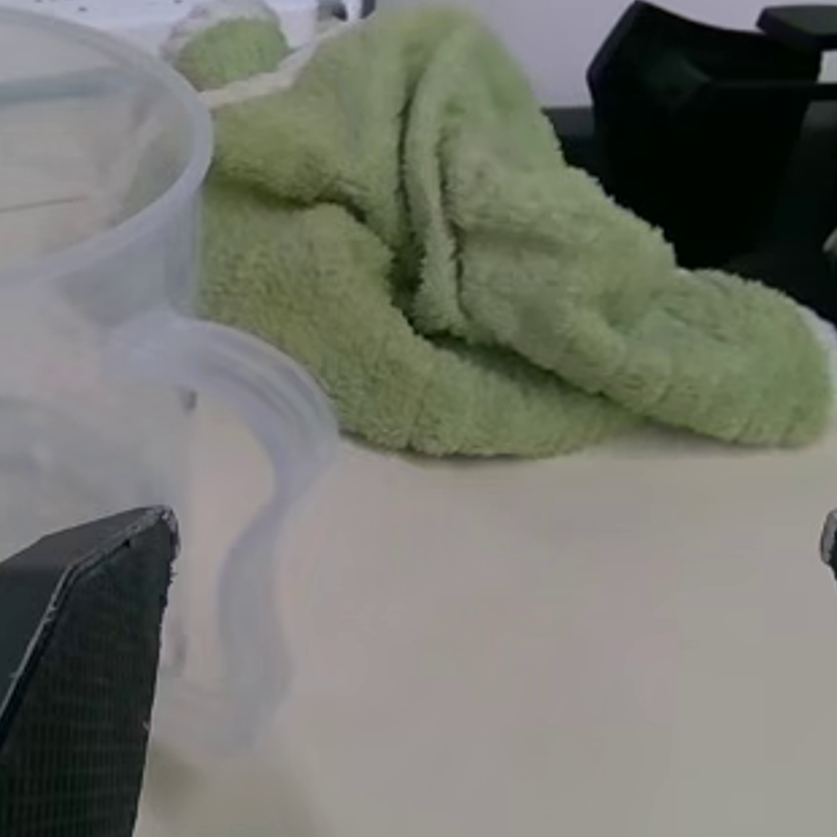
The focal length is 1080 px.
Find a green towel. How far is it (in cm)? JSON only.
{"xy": [400, 230], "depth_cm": 26.6}
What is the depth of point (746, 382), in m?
0.268
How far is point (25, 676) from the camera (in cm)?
6.7
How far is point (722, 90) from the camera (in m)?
0.795
